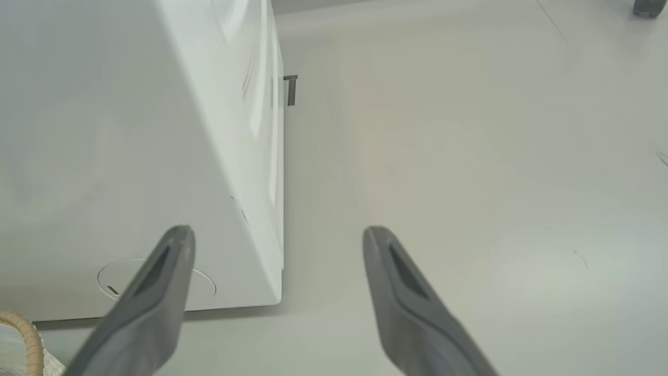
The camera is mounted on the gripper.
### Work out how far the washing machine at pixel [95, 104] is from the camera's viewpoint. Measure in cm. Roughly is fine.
24cm

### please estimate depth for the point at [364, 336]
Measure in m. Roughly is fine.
0.45m

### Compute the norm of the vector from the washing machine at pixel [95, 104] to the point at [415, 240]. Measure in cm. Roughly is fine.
39cm

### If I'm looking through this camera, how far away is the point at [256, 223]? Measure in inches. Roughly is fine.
15in

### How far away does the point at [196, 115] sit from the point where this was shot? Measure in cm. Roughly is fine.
26cm

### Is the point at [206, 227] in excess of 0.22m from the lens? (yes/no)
yes

